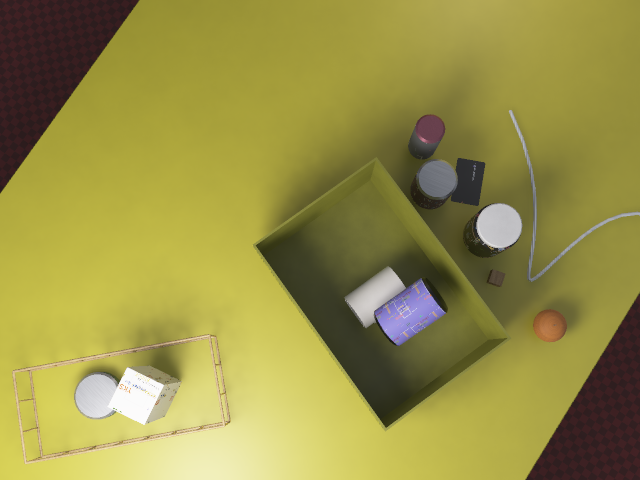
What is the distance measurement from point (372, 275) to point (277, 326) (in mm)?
202

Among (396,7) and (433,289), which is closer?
(433,289)

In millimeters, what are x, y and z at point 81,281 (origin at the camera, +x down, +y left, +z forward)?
(78, 448, 1605)

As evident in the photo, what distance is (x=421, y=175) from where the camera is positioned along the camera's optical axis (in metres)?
1.52

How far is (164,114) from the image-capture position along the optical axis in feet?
5.41

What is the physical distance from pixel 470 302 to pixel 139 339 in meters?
0.61

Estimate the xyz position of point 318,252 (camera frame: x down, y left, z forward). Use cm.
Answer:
(2.4, 0.3, 160.9)

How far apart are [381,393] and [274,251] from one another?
0.33m

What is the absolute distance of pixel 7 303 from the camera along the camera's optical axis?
62.98 inches

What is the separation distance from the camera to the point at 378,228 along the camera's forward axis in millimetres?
1615

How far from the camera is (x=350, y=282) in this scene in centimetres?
160.1

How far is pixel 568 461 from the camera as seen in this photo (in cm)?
236.3

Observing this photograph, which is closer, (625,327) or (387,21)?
(387,21)

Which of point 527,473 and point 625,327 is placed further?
point 625,327

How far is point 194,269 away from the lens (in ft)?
5.28

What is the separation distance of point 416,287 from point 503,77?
0.49 metres

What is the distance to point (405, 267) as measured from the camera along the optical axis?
5.265 feet
